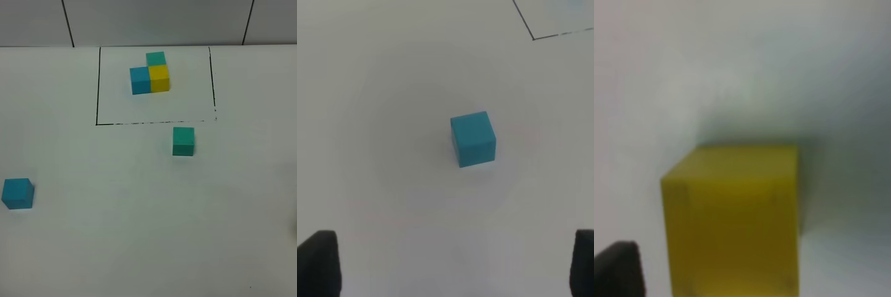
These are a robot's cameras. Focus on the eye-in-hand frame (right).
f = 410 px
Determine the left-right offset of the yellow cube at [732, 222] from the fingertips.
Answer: Approximately 0.019 m to the left.
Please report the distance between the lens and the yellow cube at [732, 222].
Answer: Estimated at 0.122 m.
